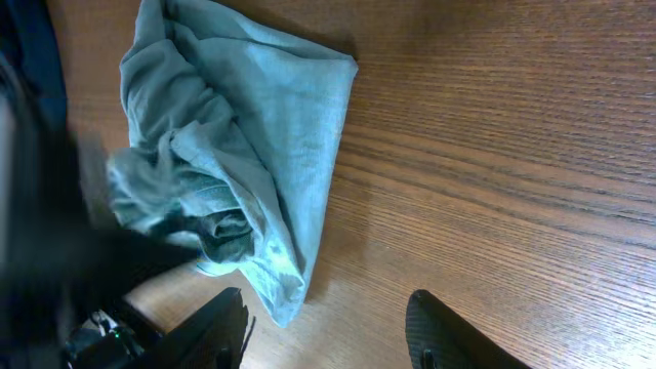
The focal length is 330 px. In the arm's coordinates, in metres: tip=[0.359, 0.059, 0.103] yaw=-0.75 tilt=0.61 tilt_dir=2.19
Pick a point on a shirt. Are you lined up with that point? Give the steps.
Shirt: pixel (241, 133)
Spot straight below the gripper: (442, 195)
Offset right in the picture: about -0.136 m
Offset up in the picture: about 0.024 m
Picture right, in the arm's axes = (cos(yaw), sin(yaw)) = (cos(-0.75), sin(-0.75)) = (0.732, -0.682)
Picture up, in the arm's axes = (-sin(yaw), cos(yaw)) = (0.682, 0.732)
Move = offset right * picture right + offset up * picture up = -0.136 * (0.732, -0.682) + 0.024 * (0.682, 0.732) = (-0.083, 0.110) m
Goal = tip + move = (0.359, 0.059) + (-0.083, 0.110) = (0.276, 0.169) m
Length of the move = sqrt((-0.083)^2 + 0.110^2) = 0.138 m
Lined up (within 0.02 m)? 0.138 >= 0.02, so no
